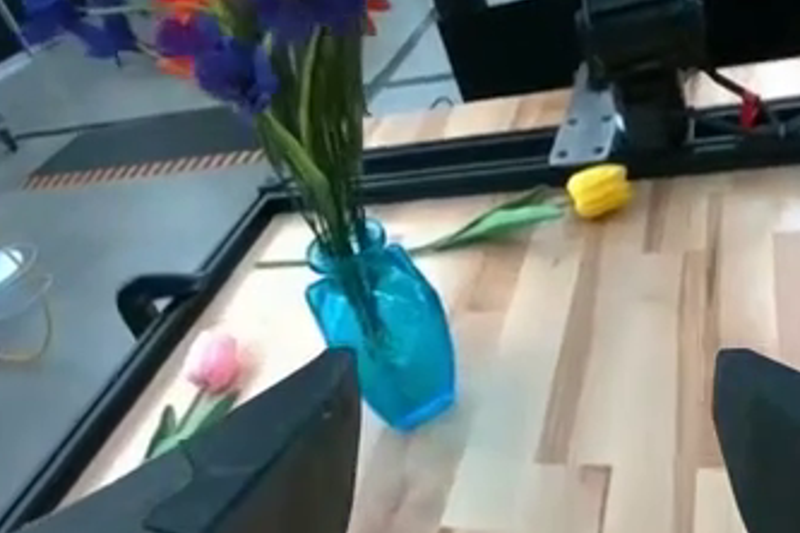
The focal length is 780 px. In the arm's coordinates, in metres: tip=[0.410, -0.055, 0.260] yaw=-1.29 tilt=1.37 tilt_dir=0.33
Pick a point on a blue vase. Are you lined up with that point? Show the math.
Blue vase: pixel (385, 325)
Spot straight below the gripper: below the picture
Error right in the picture ≈ -0.103 m
Error up in the picture ≈ 0.263 m
Picture right, in the arm's axes = (cos(yaw), sin(yaw)) = (cos(-1.29), sin(-1.29)) = (0.277, -0.961)
Picture up, in the arm's axes = (-sin(yaw), cos(yaw)) = (0.961, 0.277)
Move = error right · picture right + error up · picture up = -0.103 · (0.277, -0.961) + 0.263 · (0.961, 0.277) = (0.224, 0.172) m
New position = tip + move = (0.410, -0.055) + (0.224, 0.172) = (0.634, 0.117) m
Distance to move = √(0.224² + 0.172²) = 0.282 m
Lined up (within 0.02 m)? 0.282 ≥ 0.02, so no
